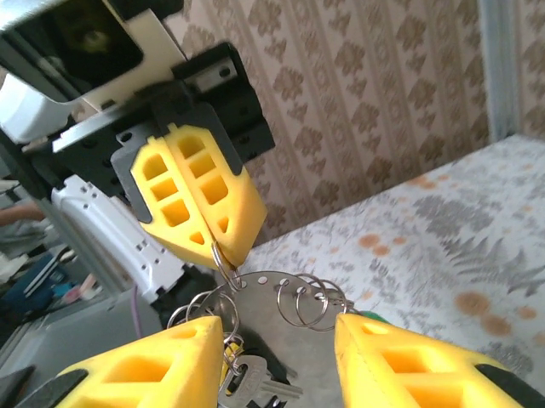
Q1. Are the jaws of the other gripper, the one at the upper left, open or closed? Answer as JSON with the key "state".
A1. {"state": "closed"}

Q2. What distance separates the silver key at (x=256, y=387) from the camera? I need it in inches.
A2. 5.7 in

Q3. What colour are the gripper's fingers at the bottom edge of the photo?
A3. Yellow, with some black

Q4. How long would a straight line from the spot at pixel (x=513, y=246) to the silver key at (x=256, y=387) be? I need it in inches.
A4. 19.5 in

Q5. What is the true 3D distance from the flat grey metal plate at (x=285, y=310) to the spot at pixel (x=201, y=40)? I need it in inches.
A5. 25.1 in

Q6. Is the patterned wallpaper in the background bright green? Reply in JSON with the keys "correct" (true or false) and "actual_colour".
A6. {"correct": false, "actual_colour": "beige and brown"}

